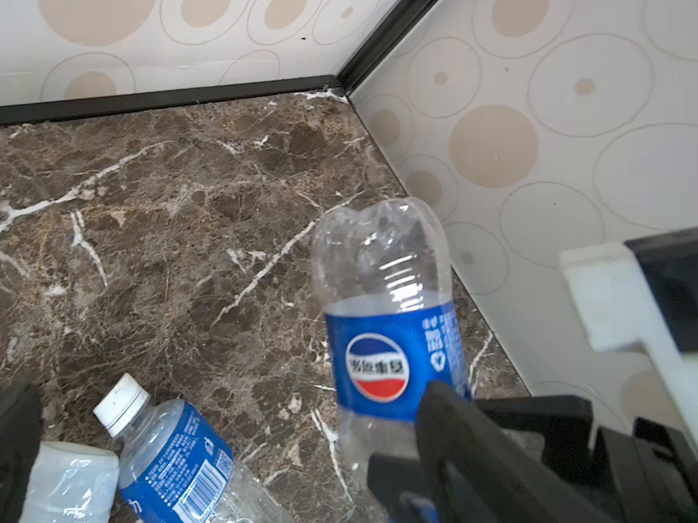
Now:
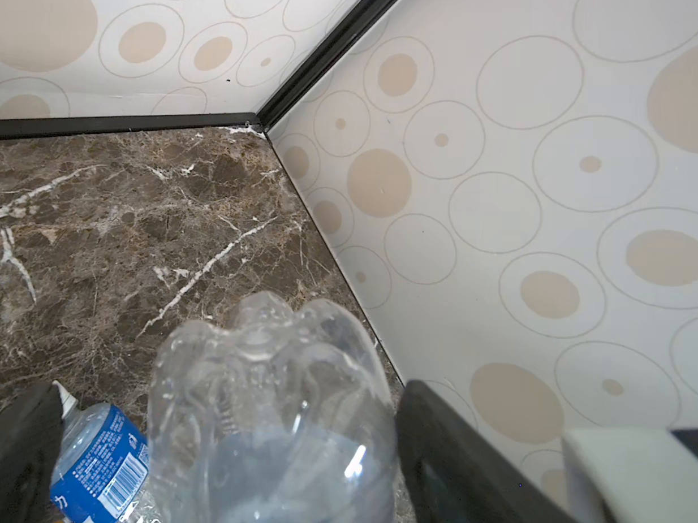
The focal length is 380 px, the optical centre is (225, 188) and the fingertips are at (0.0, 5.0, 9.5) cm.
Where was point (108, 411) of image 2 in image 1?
[182, 410]
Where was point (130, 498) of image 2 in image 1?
[208, 511]
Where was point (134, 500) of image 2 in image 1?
[212, 514]
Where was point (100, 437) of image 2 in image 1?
[173, 440]
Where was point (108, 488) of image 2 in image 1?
[183, 498]
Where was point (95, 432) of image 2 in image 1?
[168, 434]
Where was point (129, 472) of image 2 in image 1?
[206, 482]
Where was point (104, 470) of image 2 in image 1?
[179, 478]
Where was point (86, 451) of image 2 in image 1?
[158, 455]
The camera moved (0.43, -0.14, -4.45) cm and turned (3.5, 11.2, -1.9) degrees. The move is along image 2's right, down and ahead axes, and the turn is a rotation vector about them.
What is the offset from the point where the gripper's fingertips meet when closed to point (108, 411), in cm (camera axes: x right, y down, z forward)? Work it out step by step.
In image 1: (182, 410)
Lens distortion: small
Without the rotation = (182, 410) rotated by (-3.5, -11.2, 1.9) degrees = (92, 451)
Parallax in y = 451 - 411 = 40 px
Pixels from centre = 451 - 188 = 263 px
Depth = (focal length * move down - pixels from centre * move ahead) / parallax = (380 * (-0.14) - 263 * (-4.45)) / 40 = (-53.2 - (-1170.35)) / 40 = 1117.15 / 40 = 27.9 cm
Right of the camera: about -8.6 cm
Down from the camera: about 15.3 cm
Offset = (right, down, depth) - fingertips = (-8.6, 15.3, 27.9) - (0.0, 5.0, 9.5) = (-8.6, 10.3, 18.4) cm
Between the fingers? no
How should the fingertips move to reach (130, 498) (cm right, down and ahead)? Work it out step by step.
In image 1: (208, 511)
Lens distortion: small
Without the rotation = (208, 511) rotated by (-3.5, -11.2, 1.9) degrees = (116, 563)
Parallax in y = 563 - 498 = 65 px
Pixels from centre = 563 - 188 = 375 px
Depth = (focal length * move down - pixels from centre * move ahead) / parallax = (380 * (-0.14) - 375 * (-4.45)) / 65 = (-53.2 - (-1668.75)) / 65 = 1615.55 / 65 = 24.9 cm
Right of the camera: about -6.2 cm
Down from the camera: about 19.0 cm
Offset = (right, down, depth) - fingertips = (-6.2, 19.0, 24.9) - (0.0, 5.0, 9.5) = (-6.2, 14.0, 15.4) cm
Between the fingers? no
